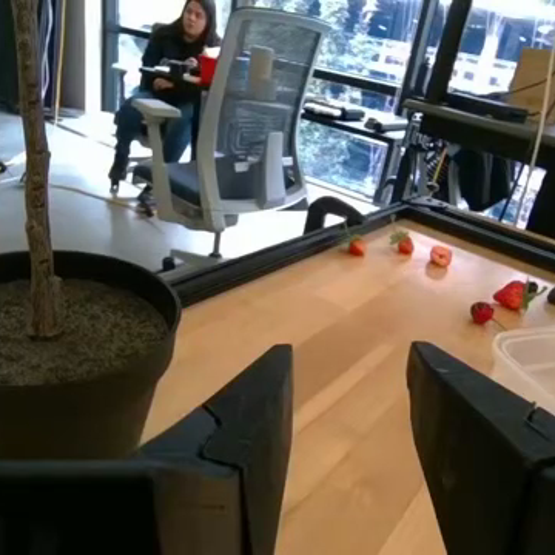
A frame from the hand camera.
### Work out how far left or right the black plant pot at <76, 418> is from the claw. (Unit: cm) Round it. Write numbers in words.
Left eleven centimetres.

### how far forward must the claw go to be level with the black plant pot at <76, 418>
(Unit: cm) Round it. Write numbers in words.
Eight centimetres.

